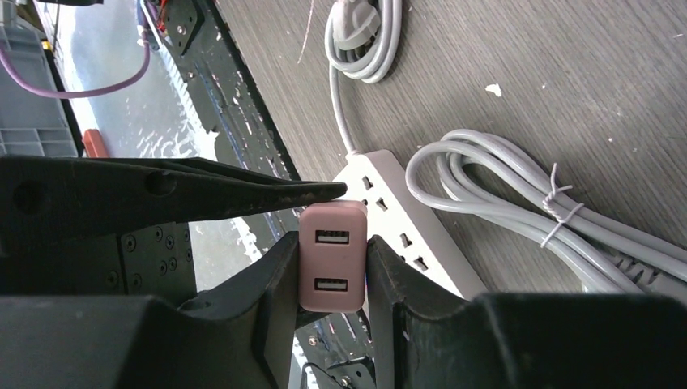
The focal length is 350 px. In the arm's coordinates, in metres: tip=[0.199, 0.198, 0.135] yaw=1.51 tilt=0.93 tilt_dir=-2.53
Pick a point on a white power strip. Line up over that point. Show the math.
White power strip: pixel (409, 222)
Spot straight below the gripper: (427, 205)
Offset right in the image ~ -0.016 m
Offset up in the image ~ -0.016 m
Image right, in the arm's axes = (cos(yaw), sin(yaw)) = (cos(1.51), sin(1.51)) = (0.061, 0.998)
Image up, in the arm's axes = (-sin(yaw), cos(yaw)) = (-0.998, 0.061)
Move = offset right * image right + offset up * image up = -0.016 * (0.061, 0.998) + (-0.016) * (-0.998, 0.061) = (0.015, -0.017) m
Target = tip + move = (0.199, 0.198) + (0.015, -0.017) = (0.214, 0.181) m
Distance to move = sqrt(0.015**2 + (-0.017)**2) = 0.023 m
Already lined up (within 0.02 m)? 0.023 >= 0.02, so no
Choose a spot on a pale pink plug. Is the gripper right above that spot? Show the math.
Pale pink plug: pixel (330, 279)
Spot straight below the gripper: (427, 205)
Offset right in the image ~ 0.013 m (measured in the arm's xy plane; from this camera angle, the point appears left of the landing spot)
Offset up in the image ~ -0.009 m
Image right, in the arm's axes = (cos(yaw), sin(yaw)) = (cos(1.51), sin(1.51)) = (0.061, 0.998)
Image up, in the arm's axes = (-sin(yaw), cos(yaw)) = (-0.998, 0.061)
Move = offset right * image right + offset up * image up = 0.013 * (0.061, 0.998) + (-0.009) * (-0.998, 0.061) = (0.010, 0.012) m
Target = tip + move = (0.199, 0.198) + (0.010, 0.012) = (0.209, 0.210) m
Distance to move = sqrt(0.010**2 + 0.012**2) = 0.016 m
Lined up (within 0.02 m)? 0.016 < 0.02, so yes
